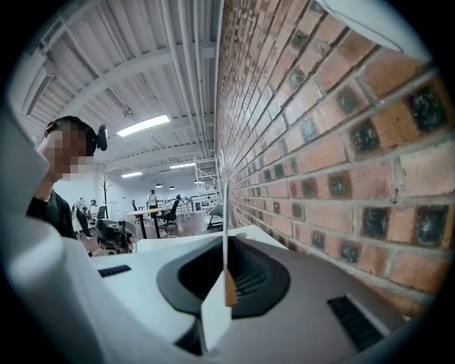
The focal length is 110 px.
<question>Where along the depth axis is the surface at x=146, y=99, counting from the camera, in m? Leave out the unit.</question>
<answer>1.50</answer>
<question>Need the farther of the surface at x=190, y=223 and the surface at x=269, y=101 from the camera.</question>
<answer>surface at x=190, y=223</answer>
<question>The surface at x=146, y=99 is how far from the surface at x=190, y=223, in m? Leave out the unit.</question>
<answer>3.55</answer>
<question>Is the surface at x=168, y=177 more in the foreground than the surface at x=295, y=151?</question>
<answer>no</answer>
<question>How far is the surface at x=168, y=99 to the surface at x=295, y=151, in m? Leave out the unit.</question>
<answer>2.54</answer>
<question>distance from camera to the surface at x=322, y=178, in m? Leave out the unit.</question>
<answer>0.17</answer>
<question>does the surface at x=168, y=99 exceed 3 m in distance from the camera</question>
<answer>no</answer>
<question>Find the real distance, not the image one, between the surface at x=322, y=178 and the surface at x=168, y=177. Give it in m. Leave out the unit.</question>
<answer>4.89</answer>
